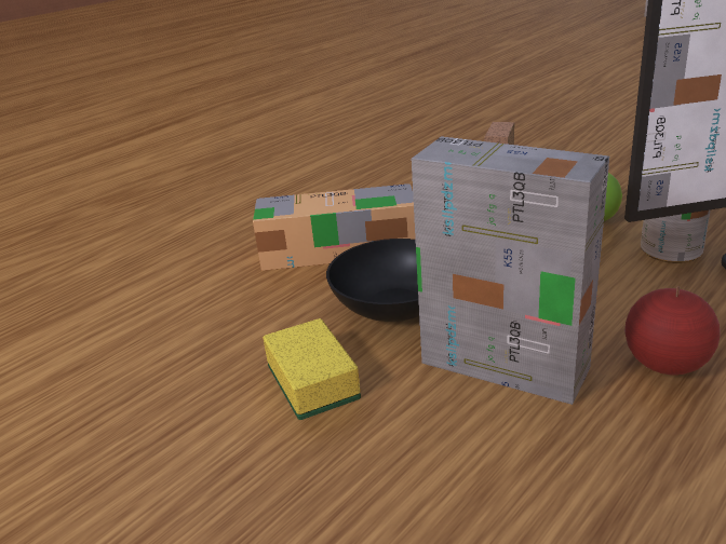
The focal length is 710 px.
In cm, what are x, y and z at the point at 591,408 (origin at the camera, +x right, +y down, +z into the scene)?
(20.8, 12.5, 64.0)

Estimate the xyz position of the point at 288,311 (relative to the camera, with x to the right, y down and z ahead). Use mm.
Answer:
(-86, 46, 829)

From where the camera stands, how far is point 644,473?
567mm

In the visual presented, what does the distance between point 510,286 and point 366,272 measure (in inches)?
10.50

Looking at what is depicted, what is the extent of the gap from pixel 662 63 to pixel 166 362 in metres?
0.568

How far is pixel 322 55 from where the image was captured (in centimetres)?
197.5

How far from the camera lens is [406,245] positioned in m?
0.860

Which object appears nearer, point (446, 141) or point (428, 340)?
point (446, 141)

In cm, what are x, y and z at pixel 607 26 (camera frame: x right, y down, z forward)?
(71.1, -71.5, 204.1)

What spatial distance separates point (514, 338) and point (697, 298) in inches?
6.89

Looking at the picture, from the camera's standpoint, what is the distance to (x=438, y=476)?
0.585 metres

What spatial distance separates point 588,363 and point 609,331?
0.082 meters

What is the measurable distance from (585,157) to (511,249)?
98 mm

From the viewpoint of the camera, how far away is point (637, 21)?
207.6 cm

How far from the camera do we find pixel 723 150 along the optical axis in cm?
67.4

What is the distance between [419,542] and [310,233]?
458 mm

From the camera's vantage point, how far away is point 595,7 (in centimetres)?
231.3

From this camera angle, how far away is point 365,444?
0.626 metres

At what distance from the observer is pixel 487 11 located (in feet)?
7.808
